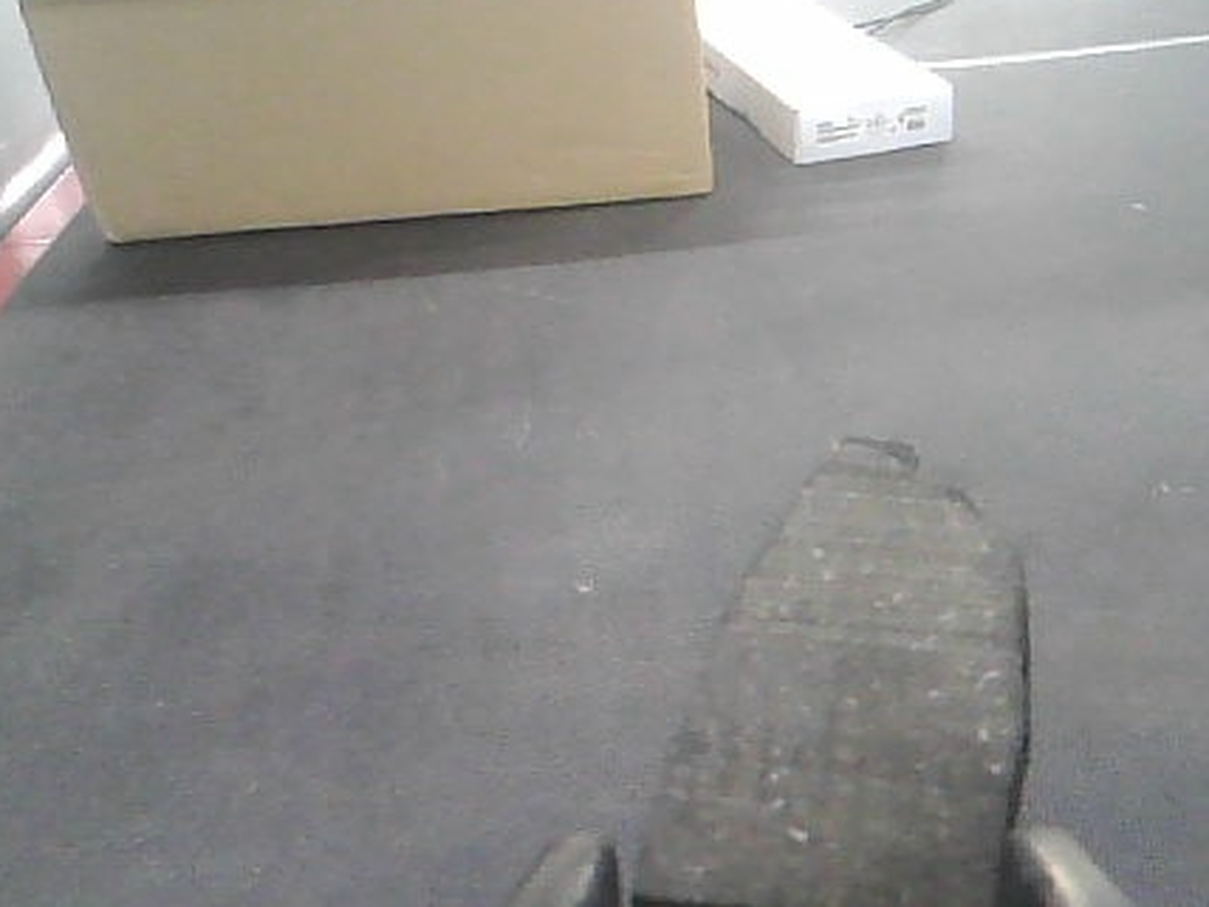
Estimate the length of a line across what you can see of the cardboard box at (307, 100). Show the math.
True size ≈ 44.1 cm
Edge pixels: (55, 100), (704, 100)
Size in pixels = 704 - 55 = 649 px
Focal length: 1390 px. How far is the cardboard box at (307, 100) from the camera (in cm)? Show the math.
Distance = focal length * true size / size in pixels = 1390 * 44.1 / 649 = 94.5 cm
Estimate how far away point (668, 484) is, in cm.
67.7
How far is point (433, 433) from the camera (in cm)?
73.6
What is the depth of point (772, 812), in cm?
12.6
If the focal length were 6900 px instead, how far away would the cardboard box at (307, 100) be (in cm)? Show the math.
Distance = focal length * true size / size in pixels = 6900 * 44.1 / 649 = 468.9 cm
